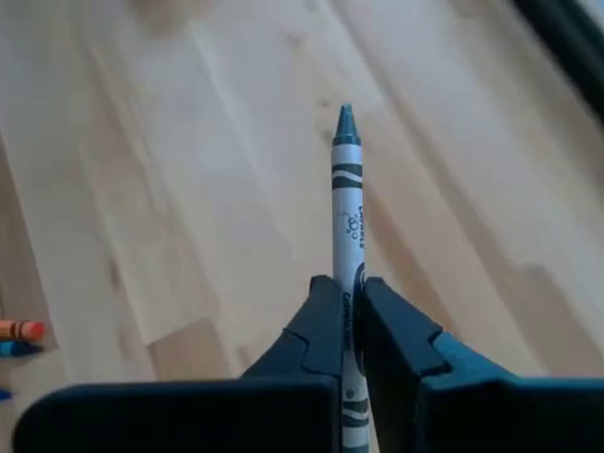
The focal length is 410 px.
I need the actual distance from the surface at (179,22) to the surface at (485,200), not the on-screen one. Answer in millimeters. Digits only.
220
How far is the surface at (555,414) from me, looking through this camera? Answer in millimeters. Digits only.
34
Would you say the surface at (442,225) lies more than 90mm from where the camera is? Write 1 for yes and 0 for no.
1
